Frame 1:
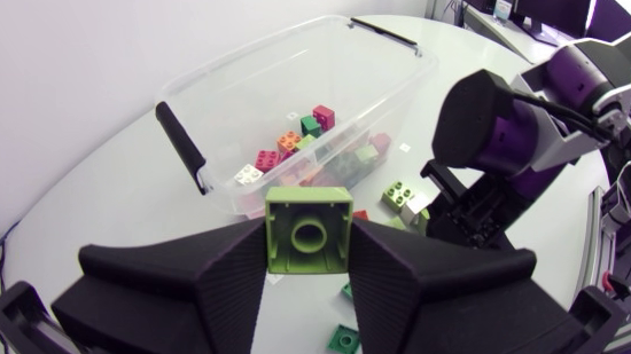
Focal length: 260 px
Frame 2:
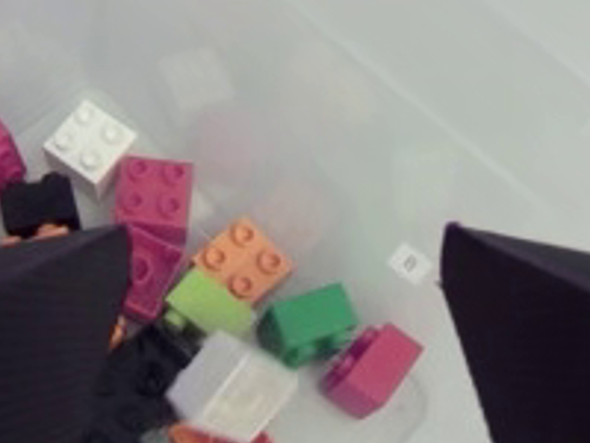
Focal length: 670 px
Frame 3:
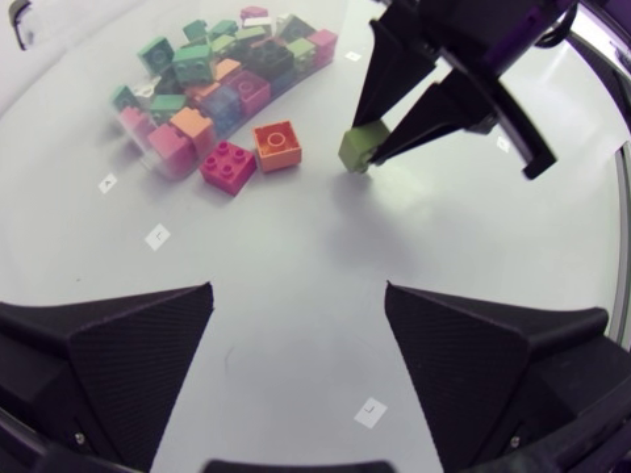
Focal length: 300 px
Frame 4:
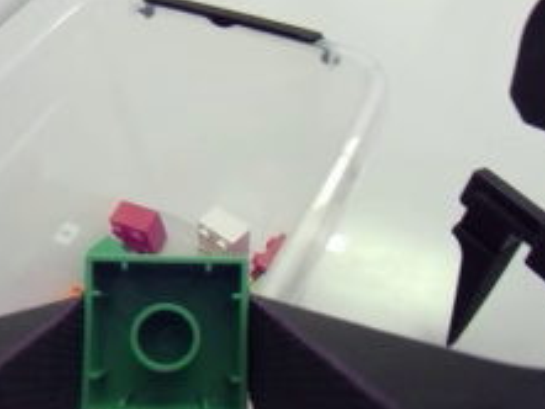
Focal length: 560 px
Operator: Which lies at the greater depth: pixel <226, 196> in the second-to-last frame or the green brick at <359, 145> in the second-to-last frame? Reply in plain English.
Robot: Farther: pixel <226, 196> in the second-to-last frame
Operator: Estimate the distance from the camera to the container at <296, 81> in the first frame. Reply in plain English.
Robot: Depth: 0.358 metres.
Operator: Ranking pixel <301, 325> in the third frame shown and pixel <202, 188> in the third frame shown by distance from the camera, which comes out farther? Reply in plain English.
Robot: Pixel <202, 188> in the third frame shown is the more distant one.
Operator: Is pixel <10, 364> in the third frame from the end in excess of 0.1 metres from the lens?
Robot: no
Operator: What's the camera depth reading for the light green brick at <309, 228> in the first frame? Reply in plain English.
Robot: About 0.106 metres from the camera.
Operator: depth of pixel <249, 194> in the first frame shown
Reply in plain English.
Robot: It's roughly 0.161 metres from the lens.
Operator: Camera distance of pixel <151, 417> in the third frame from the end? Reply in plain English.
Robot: Maybe 0.240 metres.
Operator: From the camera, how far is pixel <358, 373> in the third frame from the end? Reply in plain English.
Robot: It's roughly 0.256 metres from the lens.
